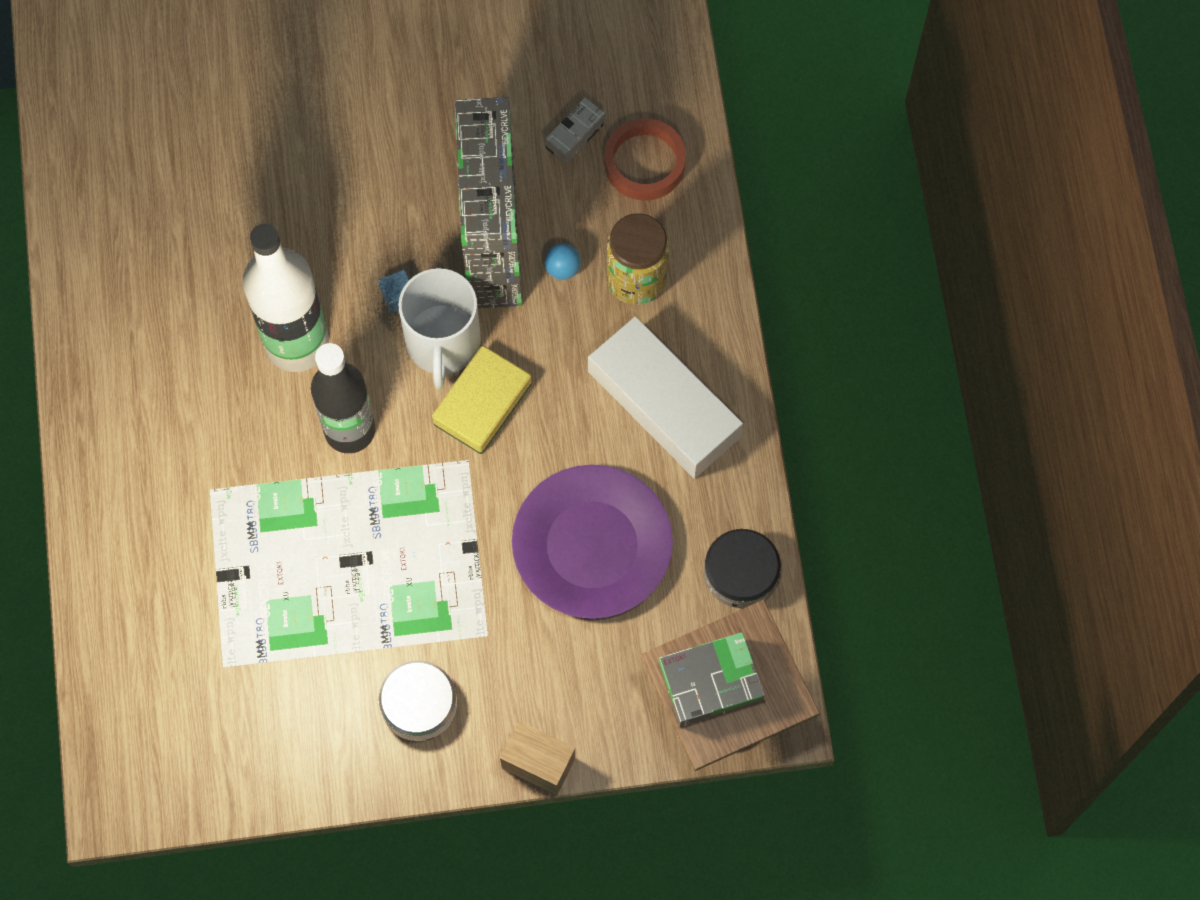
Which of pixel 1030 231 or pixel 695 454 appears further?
pixel 1030 231

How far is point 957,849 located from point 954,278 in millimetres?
800

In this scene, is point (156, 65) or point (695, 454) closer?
point (695, 454)

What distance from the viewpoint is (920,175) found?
3730 mm

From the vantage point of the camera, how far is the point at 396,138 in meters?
3.02

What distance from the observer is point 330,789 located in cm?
276.7

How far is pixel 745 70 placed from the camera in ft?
12.46

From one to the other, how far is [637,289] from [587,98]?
282 mm

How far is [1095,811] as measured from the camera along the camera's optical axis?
3.43m

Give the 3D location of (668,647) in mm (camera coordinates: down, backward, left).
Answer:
(211, -2698, -73)

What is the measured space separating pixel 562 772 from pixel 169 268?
773 millimetres

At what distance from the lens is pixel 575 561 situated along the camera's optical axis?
9.343ft

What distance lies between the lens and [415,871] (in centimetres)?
340.2

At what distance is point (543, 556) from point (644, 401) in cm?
21.0

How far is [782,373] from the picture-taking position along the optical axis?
3.64 metres

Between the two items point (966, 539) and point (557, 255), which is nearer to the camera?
point (557, 255)

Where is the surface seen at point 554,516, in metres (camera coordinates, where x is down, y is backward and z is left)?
(0.076, -2.864, 0.052)

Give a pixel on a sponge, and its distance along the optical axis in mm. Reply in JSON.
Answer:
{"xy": [481, 399], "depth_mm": 2883}
